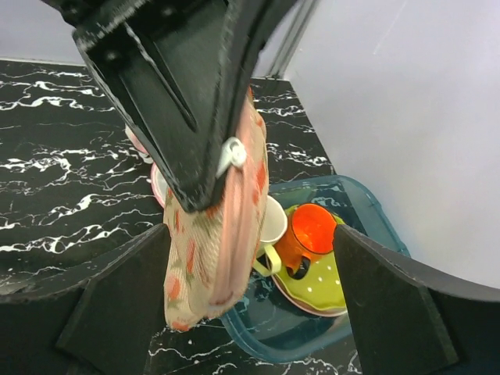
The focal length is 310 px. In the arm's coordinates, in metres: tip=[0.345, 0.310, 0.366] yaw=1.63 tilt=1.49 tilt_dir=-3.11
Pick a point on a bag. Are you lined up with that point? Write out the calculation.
Bag: pixel (214, 246)
Where the gripper would land if lowered vertically: (249, 230)
Offset right in the picture ≈ -0.018 m
Offset up in the picture ≈ -0.014 m
Picture right, in the arm's axes = (cos(yaw), sin(yaw)) = (cos(1.63), sin(1.63)) = (-0.059, 0.998)
Picture up, in the arm's axes = (-sin(yaw), cos(yaw)) = (-0.998, -0.059)
Move = offset right × picture right + offset up × picture up = -0.018 × (-0.059, 0.998) + (-0.014) × (-0.998, -0.059) = (0.015, -0.017) m
Target = tip + move = (0.345, 0.310) + (0.015, -0.017) = (0.360, 0.293) m
Length of the move = √(0.015² + (-0.017)²) = 0.023 m
Lined up (within 0.02 m)? 0.023 ≥ 0.02, so no
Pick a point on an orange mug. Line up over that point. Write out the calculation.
Orange mug: pixel (306, 241)
Where the gripper would land if lowered vertically: (249, 230)
Offset right in the picture ≈ 0.191 m
Offset up in the picture ≈ 0.141 m (as if seen from straight overhead; perspective puts the point's pixel below the landing spot)
Picture right, in the arm's axes = (cos(yaw), sin(yaw)) = (cos(1.63), sin(1.63)) = (-0.059, 0.998)
Picture up, in the arm's axes = (-sin(yaw), cos(yaw)) = (-0.998, -0.059)
Move = offset right × picture right + offset up × picture up = 0.191 × (-0.059, 0.998) + 0.141 × (-0.998, -0.059) = (-0.152, 0.182) m
Target = tip + move = (0.345, 0.310) + (-0.152, 0.182) = (0.193, 0.492) m
Length of the move = √((-0.152)² + 0.182²) = 0.237 m
Lined up before moving (within 0.02 m)? 0.237 ≥ 0.02, so no
